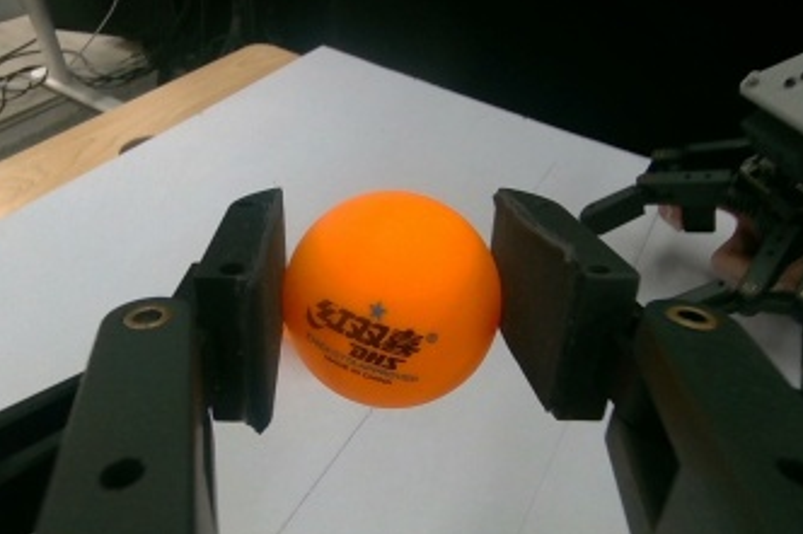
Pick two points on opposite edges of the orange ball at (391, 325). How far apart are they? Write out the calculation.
Real size ~ 4.4 cm
Edge pixels: (391, 192), (391, 407)
Size in the image = 407 - 192 = 215 px
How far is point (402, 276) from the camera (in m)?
0.098
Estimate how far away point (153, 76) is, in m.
2.009
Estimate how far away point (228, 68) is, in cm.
61.4
